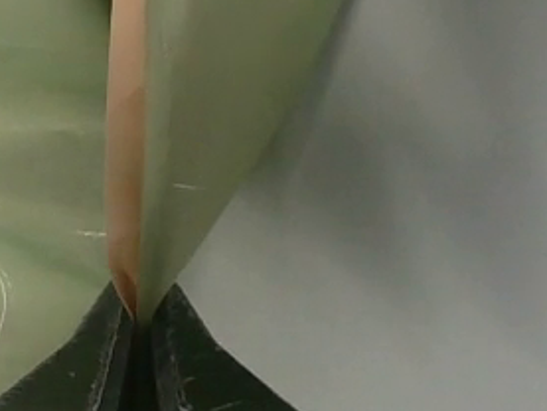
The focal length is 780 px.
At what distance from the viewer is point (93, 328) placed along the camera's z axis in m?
0.110

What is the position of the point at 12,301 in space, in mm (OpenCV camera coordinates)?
(-55, 20, 157)

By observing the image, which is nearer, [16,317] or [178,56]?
[178,56]

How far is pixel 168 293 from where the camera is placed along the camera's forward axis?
0.130 m

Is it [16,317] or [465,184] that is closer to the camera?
[465,184]

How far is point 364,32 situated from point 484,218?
0.126 feet

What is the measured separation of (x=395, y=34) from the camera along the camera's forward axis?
0.454 ft

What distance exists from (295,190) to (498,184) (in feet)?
0.129

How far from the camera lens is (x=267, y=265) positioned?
163 mm

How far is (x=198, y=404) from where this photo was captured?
8.6 cm

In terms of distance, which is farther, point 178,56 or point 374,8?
point 374,8

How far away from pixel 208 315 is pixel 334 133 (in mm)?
53

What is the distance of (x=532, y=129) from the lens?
5.06 inches

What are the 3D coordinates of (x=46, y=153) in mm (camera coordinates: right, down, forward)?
(-44, -10, 144)

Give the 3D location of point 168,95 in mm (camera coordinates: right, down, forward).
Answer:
(-16, -17, 119)

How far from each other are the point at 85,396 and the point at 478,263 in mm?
76

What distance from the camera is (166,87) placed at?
119mm

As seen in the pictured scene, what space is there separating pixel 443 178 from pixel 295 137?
0.030m

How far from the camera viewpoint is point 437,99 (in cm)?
13.6

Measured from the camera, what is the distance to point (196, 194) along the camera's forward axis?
130 millimetres

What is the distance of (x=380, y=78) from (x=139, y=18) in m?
0.047
